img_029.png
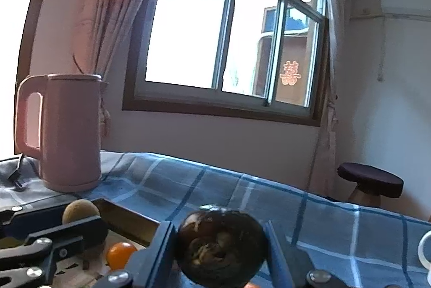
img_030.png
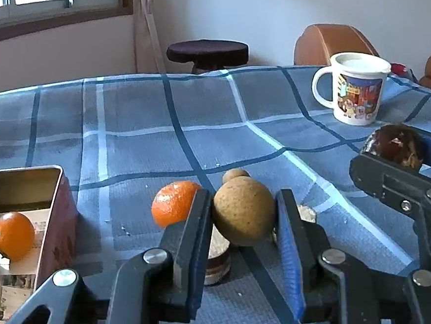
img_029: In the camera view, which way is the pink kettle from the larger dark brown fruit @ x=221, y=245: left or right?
Left
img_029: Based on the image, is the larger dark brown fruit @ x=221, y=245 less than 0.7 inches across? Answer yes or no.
No
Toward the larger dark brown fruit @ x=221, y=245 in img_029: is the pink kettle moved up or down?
Down
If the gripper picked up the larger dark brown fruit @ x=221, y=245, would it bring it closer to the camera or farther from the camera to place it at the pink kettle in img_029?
Farther
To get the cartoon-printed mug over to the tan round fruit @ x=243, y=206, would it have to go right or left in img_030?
Left
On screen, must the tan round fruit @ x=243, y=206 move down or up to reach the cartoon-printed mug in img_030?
Up
